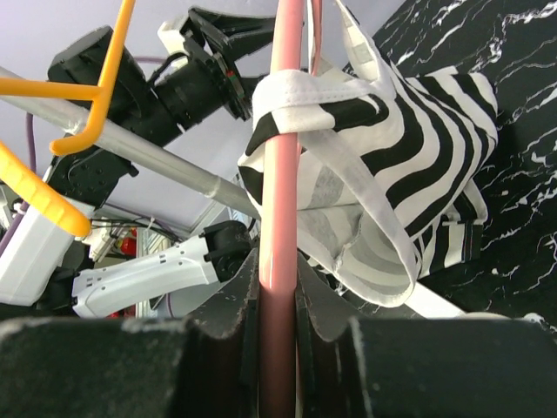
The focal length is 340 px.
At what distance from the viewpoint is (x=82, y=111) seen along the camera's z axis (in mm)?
251

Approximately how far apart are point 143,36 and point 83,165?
1.148ft

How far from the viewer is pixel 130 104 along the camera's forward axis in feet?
1.083

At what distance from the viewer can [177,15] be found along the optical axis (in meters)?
0.560

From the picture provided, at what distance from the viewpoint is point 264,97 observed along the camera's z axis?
12.0 cm

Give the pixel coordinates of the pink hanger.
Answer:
(279, 200)

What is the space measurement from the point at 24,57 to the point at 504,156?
724 millimetres

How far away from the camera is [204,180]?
32.1 centimetres

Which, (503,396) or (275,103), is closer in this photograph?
(503,396)

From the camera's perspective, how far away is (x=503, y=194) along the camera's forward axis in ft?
1.253

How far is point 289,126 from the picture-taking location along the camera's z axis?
0.384ft

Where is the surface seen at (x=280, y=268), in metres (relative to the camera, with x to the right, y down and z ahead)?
(0.000, 0.017, 0.103)

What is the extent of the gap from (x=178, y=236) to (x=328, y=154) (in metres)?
0.795

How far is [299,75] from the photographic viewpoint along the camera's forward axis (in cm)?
12.0

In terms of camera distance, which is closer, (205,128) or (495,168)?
(495,168)

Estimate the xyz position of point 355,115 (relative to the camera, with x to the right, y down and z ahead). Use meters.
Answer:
(0.028, -0.038, 0.131)

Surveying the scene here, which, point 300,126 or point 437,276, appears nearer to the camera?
point 300,126

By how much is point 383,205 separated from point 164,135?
26.6 cm
